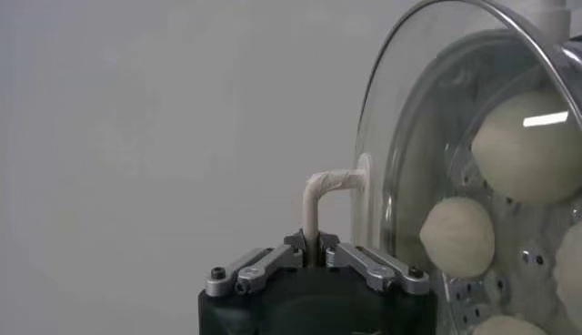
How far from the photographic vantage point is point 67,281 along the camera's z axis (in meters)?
0.489

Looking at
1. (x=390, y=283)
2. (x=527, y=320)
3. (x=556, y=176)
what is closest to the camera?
(x=390, y=283)

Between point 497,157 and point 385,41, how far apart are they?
392mm

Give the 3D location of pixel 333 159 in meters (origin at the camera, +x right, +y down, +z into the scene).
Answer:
(0.070, -0.015, 0.513)

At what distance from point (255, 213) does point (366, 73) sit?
306mm

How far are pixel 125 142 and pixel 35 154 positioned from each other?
153mm

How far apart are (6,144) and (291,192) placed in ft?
1.608

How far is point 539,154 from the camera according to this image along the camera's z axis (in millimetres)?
175

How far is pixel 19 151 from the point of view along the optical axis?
1.650 ft

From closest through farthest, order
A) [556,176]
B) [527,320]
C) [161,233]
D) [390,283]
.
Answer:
1. [390,283]
2. [556,176]
3. [527,320]
4. [161,233]

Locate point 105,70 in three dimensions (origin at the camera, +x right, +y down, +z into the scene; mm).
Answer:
(-321, -169, 511)

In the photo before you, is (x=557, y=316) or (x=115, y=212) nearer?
(x=557, y=316)

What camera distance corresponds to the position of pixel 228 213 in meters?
0.504

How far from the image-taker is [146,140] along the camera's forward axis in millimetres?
505

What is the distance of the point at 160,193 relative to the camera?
501 millimetres

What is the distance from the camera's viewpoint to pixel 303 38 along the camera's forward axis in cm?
51.8

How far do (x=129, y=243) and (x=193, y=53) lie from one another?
338 mm

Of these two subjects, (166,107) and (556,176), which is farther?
(166,107)

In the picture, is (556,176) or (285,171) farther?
(285,171)

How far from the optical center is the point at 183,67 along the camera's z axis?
512mm

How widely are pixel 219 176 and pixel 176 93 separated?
16.0 centimetres

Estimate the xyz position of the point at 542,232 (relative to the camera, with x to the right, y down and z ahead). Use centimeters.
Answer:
(17.0, 4.3, 20.2)

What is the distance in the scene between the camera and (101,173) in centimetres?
50.3
